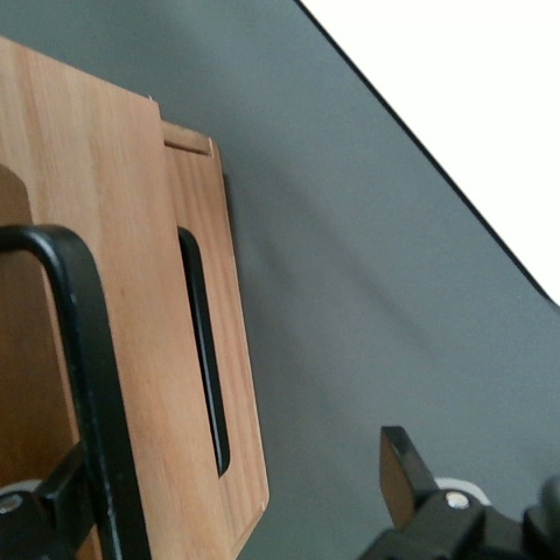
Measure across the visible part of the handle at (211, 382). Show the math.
Physical size ≈ 15.4 cm
Edges: (187, 230), (226, 468)
Apparent size = √((226 − 187)² + (468 − 230)²) = 241 px
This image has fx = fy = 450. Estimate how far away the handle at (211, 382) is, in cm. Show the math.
Depth = focal length × physical size / apparent size = 450 × 15.4 / 241 = 28.8 cm
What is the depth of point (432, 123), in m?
0.331
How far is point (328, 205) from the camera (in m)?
0.373
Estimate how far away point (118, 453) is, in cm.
12.6
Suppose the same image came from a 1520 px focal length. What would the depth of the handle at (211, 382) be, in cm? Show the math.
Depth = focal length × physical size / apparent size = 1520 × 15.4 / 241 = 97.1 cm
